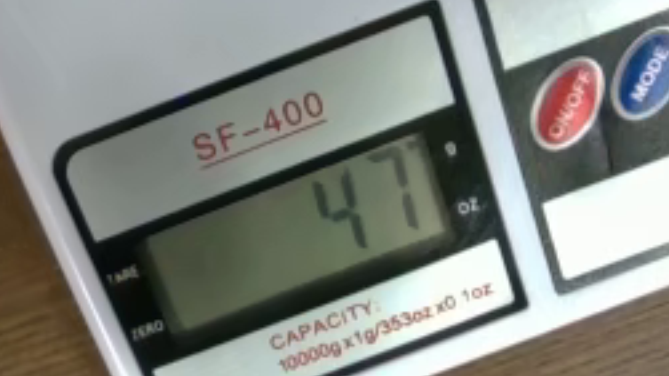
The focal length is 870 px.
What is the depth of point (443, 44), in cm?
14.3
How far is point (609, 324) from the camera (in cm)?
17.3
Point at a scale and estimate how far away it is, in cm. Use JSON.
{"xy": [433, 76], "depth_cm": 14.5}
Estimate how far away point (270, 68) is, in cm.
14.3
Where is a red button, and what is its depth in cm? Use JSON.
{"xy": [569, 97], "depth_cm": 14.7}
